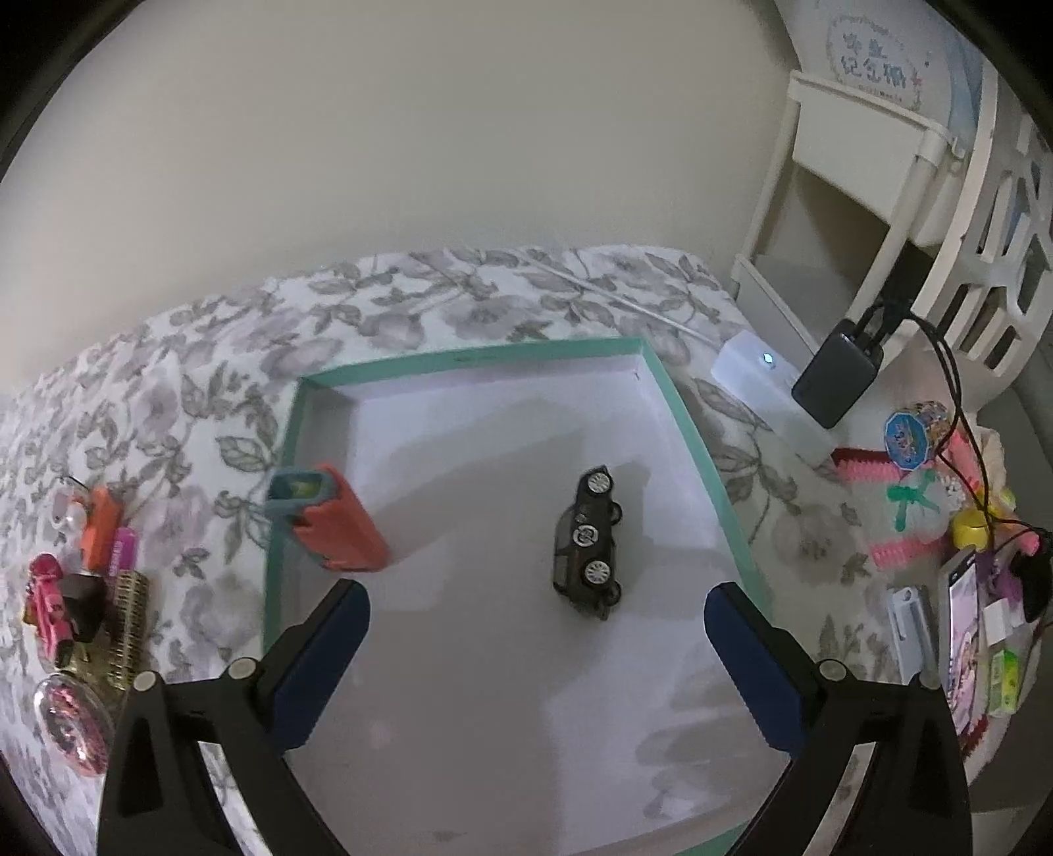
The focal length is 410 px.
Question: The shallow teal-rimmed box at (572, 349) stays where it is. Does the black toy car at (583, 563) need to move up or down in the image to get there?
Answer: Up.

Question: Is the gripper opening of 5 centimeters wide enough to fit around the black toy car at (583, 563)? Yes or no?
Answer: Yes.

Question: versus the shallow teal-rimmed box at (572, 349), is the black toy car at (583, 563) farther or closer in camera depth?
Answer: Closer.

